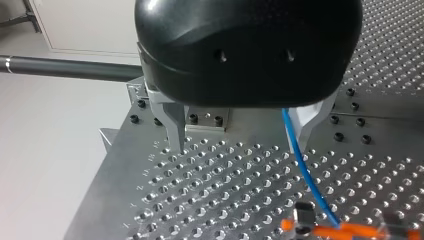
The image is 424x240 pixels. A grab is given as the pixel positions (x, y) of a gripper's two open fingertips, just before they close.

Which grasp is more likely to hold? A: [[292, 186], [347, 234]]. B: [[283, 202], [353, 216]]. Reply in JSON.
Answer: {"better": "B", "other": "slips"}

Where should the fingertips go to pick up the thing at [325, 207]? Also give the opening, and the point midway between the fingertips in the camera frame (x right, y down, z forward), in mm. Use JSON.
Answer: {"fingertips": [[299, 208], [335, 211]], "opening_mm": 29, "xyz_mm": [84, 66, 250]}

